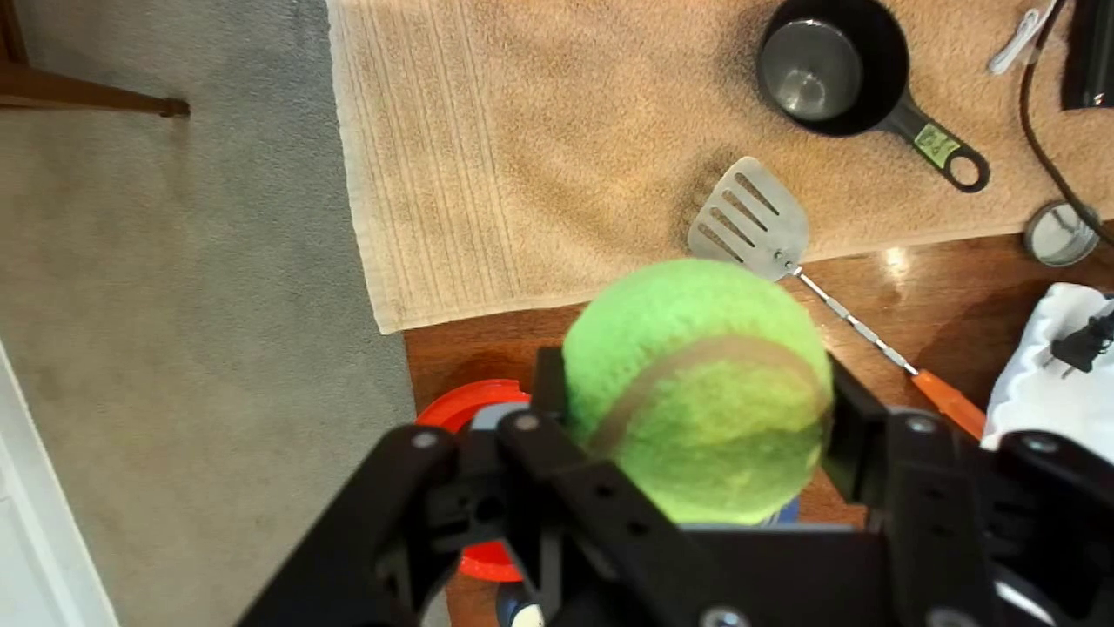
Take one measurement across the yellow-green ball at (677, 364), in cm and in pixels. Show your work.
Physical size ≈ 6.4 cm
Edges: (596, 299), (813, 474)
Apparent size = √((813 − 596)² + (474 − 299)²) = 279 px
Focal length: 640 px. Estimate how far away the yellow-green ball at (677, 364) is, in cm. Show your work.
Depth = focal length × physical size / apparent size = 640 × 6.4 / 279 = 14.7 cm
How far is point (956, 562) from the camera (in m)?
0.079
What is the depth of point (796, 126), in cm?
42.1
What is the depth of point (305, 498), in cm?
141.6
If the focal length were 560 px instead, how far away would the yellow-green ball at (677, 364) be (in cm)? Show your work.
Depth = focal length × physical size / apparent size = 560 × 6.4 / 279 = 12.8 cm
